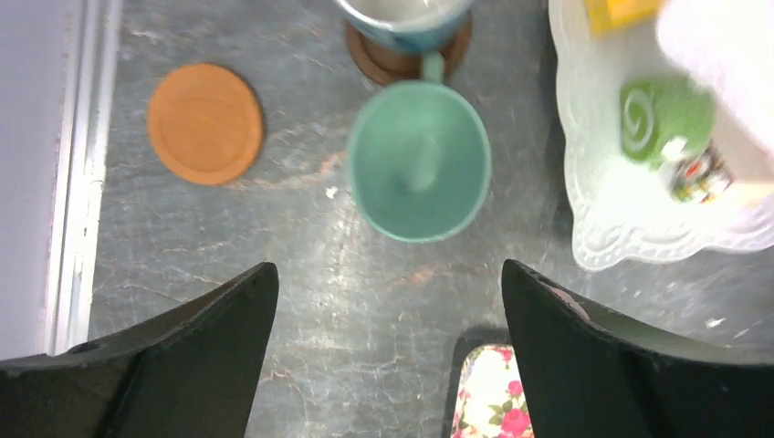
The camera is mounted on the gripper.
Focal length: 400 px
- Quick check: is the orange saucer at column 205, row 122 left or right of the hand in the frame?
- left
- Is the orange saucer at column 205, row 122 positioned on the right or on the left of the brown saucer at column 383, row 62, as seen in the image?
- left
- which way should the gripper go, right or left, to give the teal cup more room?
- left
- Which way does the teal cup have to go in the picture to reach the brown saucer at column 383, row 62? Up or down?
- up
